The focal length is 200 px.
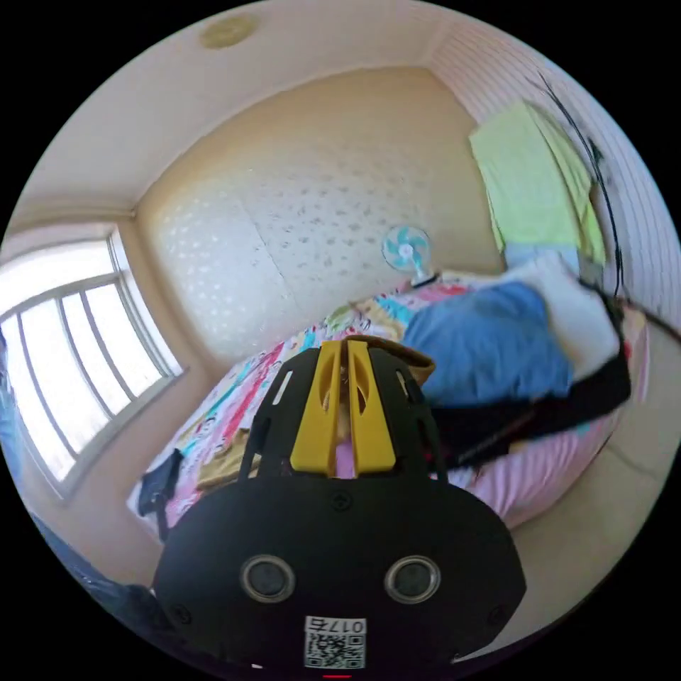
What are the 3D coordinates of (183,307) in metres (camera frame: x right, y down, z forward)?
(-1.855, -0.455, 1.891)

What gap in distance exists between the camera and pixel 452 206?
4.548ft

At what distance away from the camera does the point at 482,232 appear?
56.86 inches

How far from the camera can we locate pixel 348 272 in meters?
1.72

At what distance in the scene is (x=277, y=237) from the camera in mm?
1604

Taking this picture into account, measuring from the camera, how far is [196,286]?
1.79 meters

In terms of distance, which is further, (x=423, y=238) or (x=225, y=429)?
(x=423, y=238)

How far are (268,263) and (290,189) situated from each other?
2.366 ft

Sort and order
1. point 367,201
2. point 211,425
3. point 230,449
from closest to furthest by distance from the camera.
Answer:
point 230,449, point 211,425, point 367,201

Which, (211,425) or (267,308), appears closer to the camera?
(211,425)

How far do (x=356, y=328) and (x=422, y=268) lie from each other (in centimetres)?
80.7

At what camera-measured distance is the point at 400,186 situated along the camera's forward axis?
1.37 metres

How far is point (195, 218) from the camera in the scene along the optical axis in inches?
58.83

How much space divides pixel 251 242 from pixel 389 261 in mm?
1282

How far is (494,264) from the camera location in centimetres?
154.7

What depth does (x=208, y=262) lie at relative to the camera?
5.558ft

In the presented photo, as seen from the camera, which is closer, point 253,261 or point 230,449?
point 230,449

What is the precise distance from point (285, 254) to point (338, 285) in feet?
1.87

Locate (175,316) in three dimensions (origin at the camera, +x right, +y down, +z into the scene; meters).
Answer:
(-2.030, -0.362, 1.936)

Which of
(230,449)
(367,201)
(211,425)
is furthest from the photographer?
(367,201)

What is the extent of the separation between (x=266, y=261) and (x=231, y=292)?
50.4 cm

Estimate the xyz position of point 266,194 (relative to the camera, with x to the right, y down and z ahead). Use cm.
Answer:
(-68.2, -138.0, 143.7)

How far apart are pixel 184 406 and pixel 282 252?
184.3 cm
